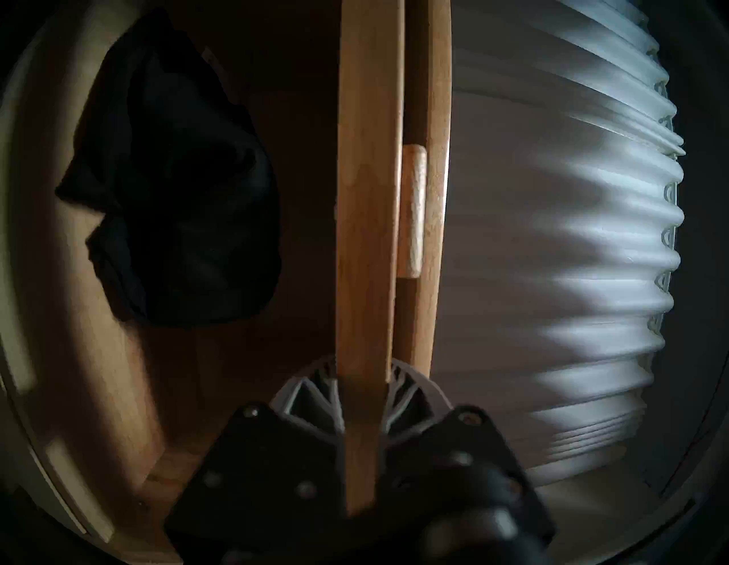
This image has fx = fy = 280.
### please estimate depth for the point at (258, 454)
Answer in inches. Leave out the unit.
2.4

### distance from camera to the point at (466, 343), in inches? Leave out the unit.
44.1

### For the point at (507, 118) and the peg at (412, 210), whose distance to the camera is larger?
point at (507, 118)

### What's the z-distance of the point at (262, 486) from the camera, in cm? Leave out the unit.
5.3

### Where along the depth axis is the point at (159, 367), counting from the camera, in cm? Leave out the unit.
20.1

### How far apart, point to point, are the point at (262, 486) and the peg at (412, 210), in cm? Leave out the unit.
11.0

